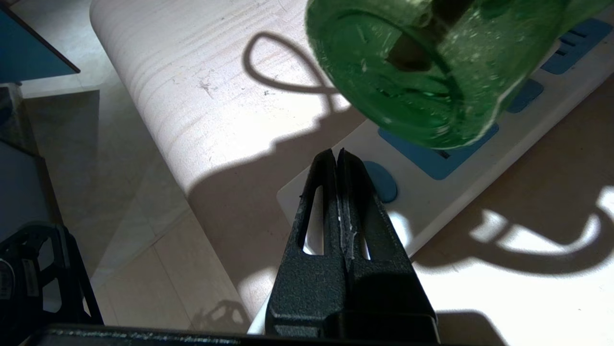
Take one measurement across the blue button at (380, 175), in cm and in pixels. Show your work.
Real size: about 1.8 cm
Endpoints: (374, 161), (392, 200)
Apparent size = sqrt((392 - 374)^2 + (200 - 161)^2) = 43 px
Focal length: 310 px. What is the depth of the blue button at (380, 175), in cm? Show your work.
Depth = focal length * real size / apparent size = 310 * 1.8 / 43 = 13.0 cm
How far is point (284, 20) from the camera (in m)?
0.23
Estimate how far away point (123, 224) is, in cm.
95.8
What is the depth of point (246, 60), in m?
0.22
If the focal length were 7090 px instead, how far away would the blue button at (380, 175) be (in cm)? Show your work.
Depth = focal length * real size / apparent size = 7090 * 1.8 / 43 = 296.8 cm
